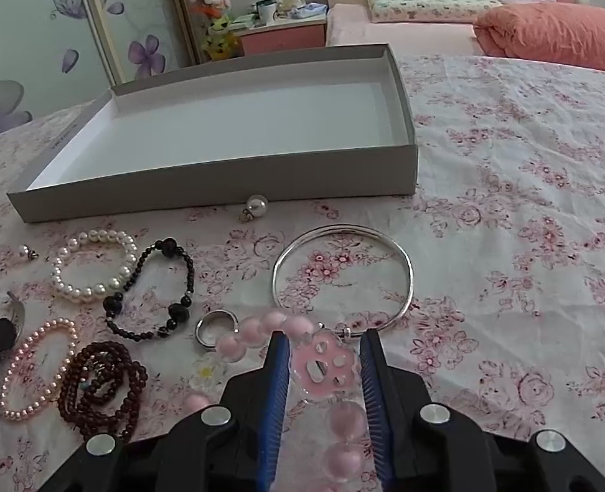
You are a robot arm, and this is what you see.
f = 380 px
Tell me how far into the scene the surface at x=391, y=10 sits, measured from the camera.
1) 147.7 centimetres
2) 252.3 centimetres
1)
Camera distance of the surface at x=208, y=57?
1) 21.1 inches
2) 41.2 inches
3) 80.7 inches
3)
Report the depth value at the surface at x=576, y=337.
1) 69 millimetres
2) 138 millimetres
2)
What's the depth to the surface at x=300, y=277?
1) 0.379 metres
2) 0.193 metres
2)
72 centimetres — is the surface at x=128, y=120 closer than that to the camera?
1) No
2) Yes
2)
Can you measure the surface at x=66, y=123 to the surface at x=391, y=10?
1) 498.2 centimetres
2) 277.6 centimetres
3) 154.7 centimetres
3)
